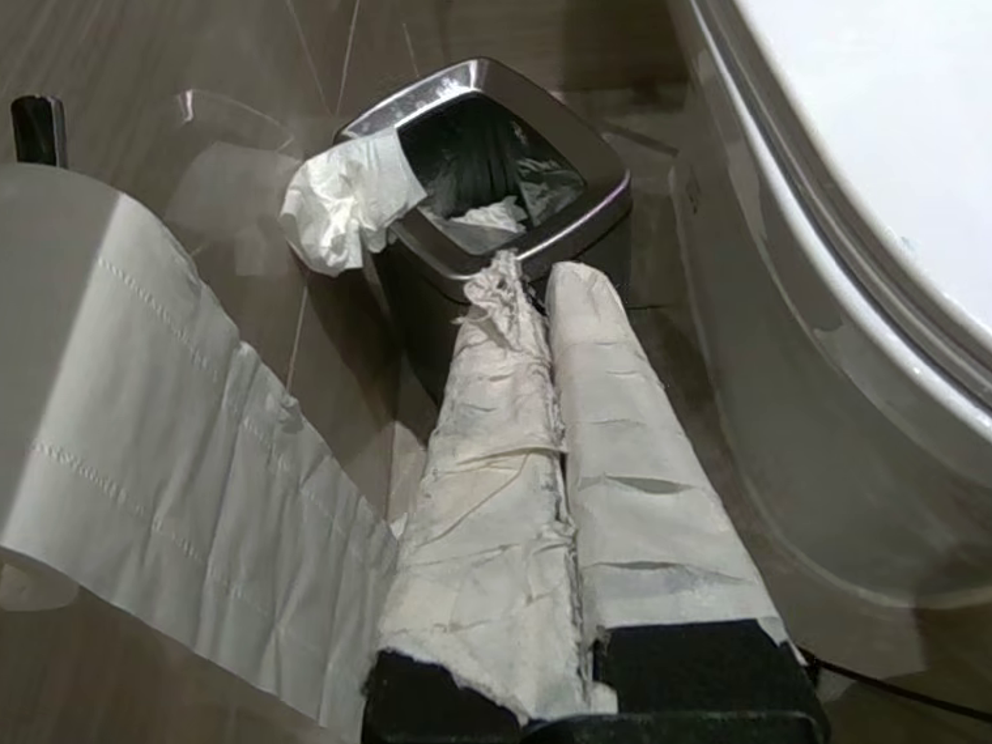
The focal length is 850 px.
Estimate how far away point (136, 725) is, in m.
0.39
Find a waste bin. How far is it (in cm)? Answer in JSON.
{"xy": [519, 173], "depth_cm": 74.8}
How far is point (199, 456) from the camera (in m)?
0.26
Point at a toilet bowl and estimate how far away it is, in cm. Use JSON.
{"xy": [984, 169], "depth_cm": 38.8}
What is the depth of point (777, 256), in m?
0.47
